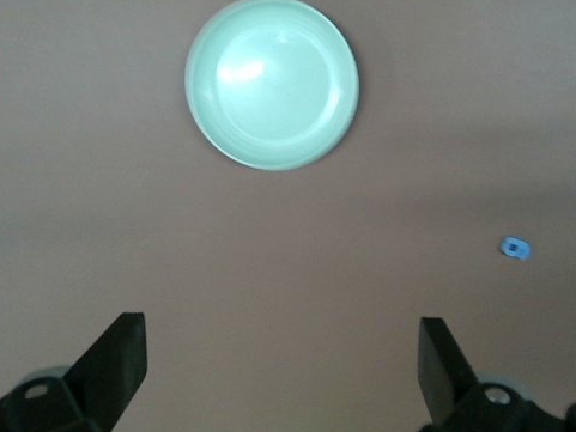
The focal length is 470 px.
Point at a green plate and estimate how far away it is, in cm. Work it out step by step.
Pixel: (271, 81)
Opposite edges: (209, 20), (334, 145)
Size in pixels = √((334 − 209)² + (145 − 20)²) = 177 px
Actual size ≈ 20.6 cm
Distance from the camera = focal length × actual size / size in pixels = 470 × 20.6 / 177 = 54.7 cm
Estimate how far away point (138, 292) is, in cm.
61.8
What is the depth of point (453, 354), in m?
0.12
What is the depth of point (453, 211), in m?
0.59
